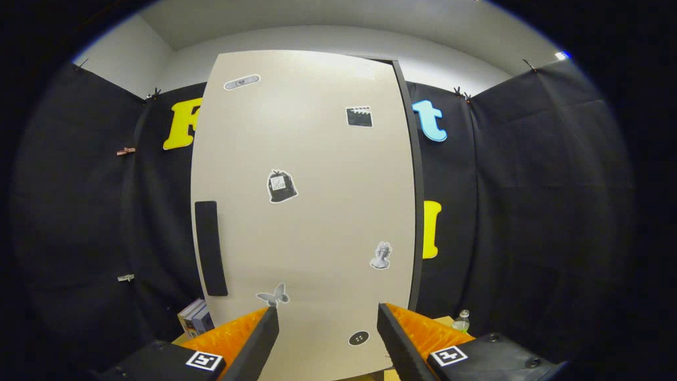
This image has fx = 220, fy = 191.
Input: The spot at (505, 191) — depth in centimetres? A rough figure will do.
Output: 82cm
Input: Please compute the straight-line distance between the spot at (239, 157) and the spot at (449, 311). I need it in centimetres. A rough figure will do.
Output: 128cm
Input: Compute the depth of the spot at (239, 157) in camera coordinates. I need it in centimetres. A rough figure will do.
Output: 25cm
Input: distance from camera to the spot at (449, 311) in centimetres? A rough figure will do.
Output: 91cm
